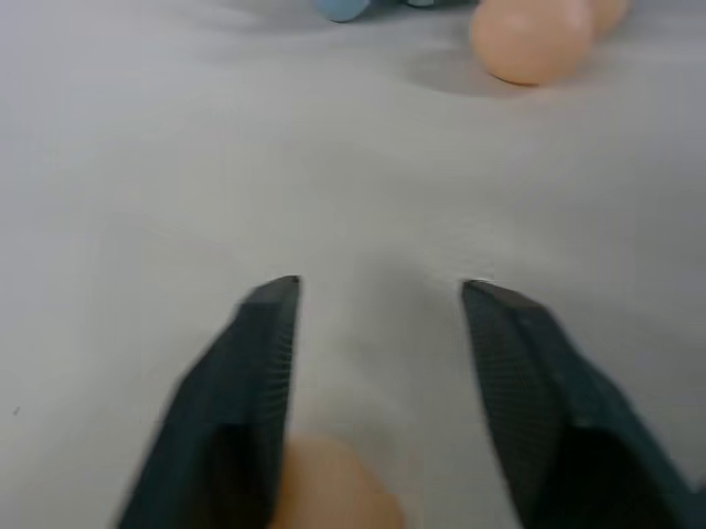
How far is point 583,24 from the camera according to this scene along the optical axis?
16.8cm

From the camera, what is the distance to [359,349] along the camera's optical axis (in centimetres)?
11.4

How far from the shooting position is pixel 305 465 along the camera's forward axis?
0.282 ft

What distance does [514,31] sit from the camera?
174 mm

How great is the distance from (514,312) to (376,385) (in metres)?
0.04

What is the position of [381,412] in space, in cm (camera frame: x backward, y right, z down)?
(-10.3, 0.7, 3.5)

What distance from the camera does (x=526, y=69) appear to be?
0.18 m

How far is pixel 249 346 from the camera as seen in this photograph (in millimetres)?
70

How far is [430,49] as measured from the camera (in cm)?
22.2

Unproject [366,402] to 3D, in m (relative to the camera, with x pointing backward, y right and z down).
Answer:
(-0.105, 0.004, 0.033)

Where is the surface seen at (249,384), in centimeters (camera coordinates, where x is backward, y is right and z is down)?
(-6.4, -1.5, 1.8)

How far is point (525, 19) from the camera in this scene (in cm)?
17.1

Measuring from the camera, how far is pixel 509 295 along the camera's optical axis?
8.8 centimetres
